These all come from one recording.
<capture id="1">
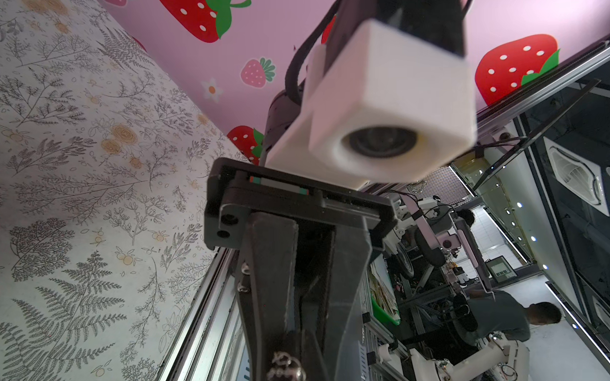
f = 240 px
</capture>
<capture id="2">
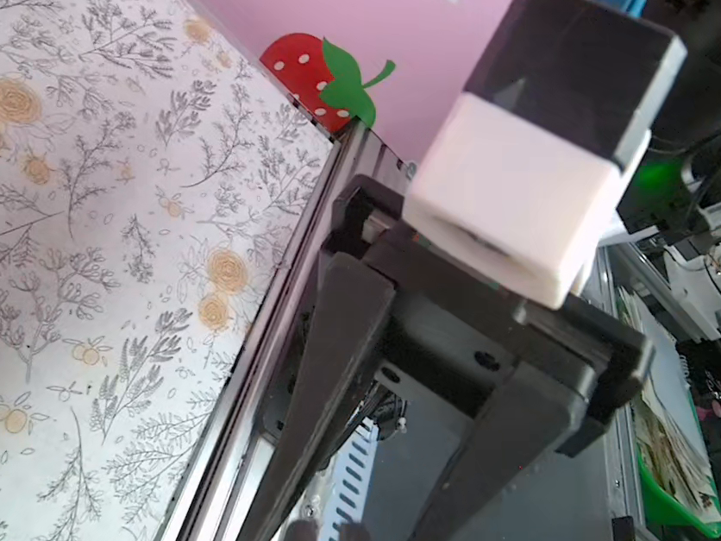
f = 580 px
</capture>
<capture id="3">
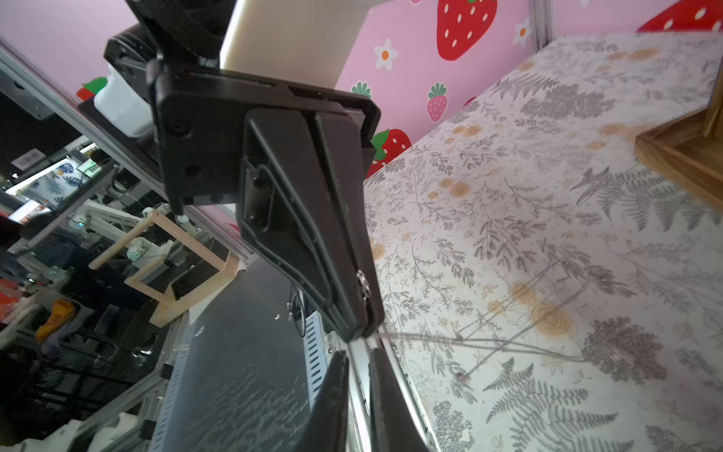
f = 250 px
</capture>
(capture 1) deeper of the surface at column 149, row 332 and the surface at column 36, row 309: the surface at column 149, row 332
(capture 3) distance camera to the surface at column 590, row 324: 275mm
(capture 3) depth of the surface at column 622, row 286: 281mm
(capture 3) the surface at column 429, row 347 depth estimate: 347mm
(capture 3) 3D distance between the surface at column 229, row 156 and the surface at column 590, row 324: 374mm
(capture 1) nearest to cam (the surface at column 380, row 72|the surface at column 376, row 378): the surface at column 380, row 72
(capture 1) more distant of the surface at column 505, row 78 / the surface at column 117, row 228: the surface at column 505, row 78
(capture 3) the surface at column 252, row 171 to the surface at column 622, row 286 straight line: 391mm
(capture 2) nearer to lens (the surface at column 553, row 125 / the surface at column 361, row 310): the surface at column 553, row 125
